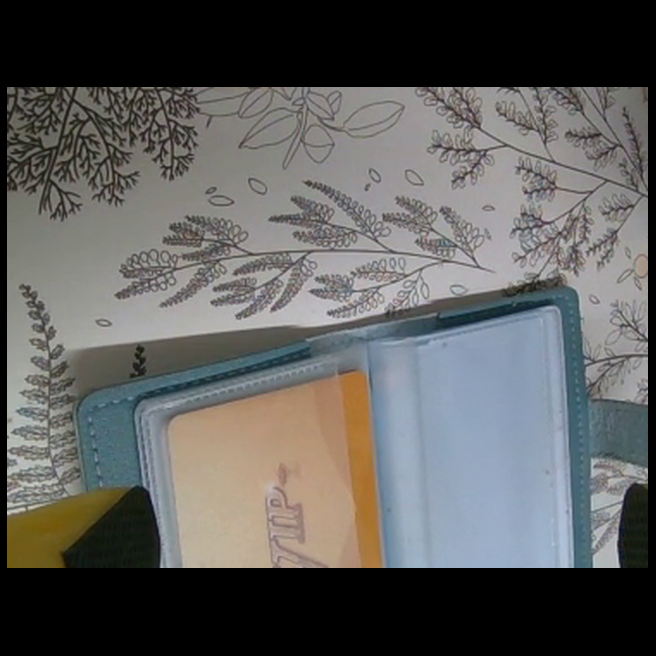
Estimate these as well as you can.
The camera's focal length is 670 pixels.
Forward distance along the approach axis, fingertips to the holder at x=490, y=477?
about 8.4 cm
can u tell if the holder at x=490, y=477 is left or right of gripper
right
